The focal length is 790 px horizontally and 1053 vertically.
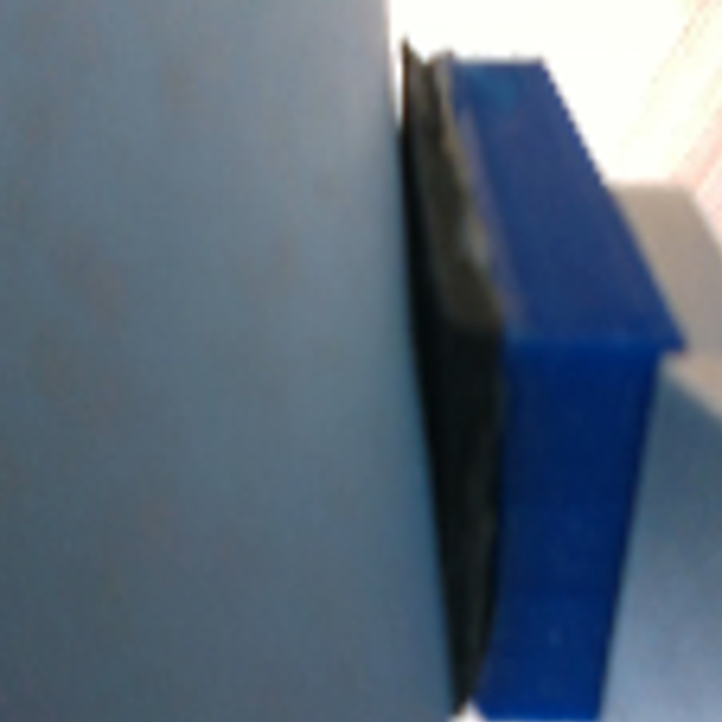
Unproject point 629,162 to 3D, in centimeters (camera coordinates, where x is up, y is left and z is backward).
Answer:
(5.2, -9.5, -28.1)

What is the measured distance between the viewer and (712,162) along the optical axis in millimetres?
285

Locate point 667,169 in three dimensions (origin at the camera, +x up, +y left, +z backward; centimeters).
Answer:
(5.1, -10.9, -28.4)

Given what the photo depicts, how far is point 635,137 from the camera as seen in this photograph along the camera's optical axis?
279mm

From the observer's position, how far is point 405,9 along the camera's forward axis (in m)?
0.264

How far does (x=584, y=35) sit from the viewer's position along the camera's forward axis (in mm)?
264

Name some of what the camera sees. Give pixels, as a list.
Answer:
- cup wall [169,341]

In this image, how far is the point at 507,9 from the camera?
0.862 ft

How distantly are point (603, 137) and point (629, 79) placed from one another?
1.6 cm

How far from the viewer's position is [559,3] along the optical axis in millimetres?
261

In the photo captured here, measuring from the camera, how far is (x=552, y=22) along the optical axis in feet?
0.862

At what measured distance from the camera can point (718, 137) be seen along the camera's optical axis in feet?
0.922
